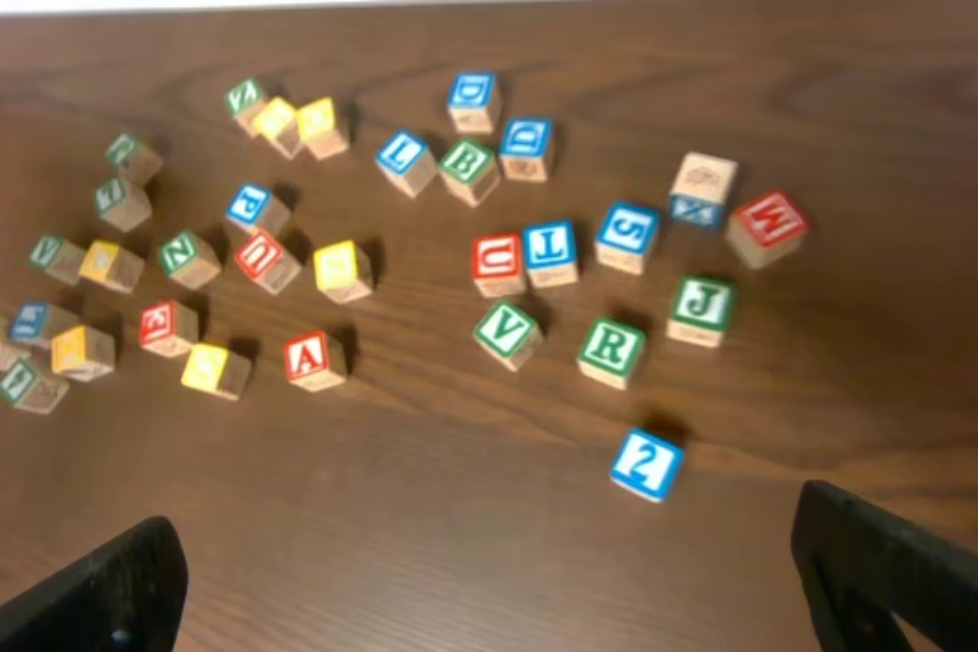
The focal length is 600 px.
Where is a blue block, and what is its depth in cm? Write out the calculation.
Pixel: (551, 243)
Edge pixels: (525, 246), (575, 242)
Apparent size = √((575 − 525)² + (246 − 242)²) = 50 px
Actual size ≈ 3.1 cm
Depth = focal length × actual size ÷ apparent size = 600 × 3.1 ÷ 50 = 37.2 cm
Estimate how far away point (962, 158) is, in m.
0.360
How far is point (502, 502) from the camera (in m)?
0.365
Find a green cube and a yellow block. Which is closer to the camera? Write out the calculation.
Green cube: pixel (702, 306), depth ≈ 34.2 cm
Yellow block: pixel (208, 358), depth ≈ 42.1 cm
Depths: 34.2 < 42.1
Closer to the camera: green cube
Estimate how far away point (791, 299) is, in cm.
36.0
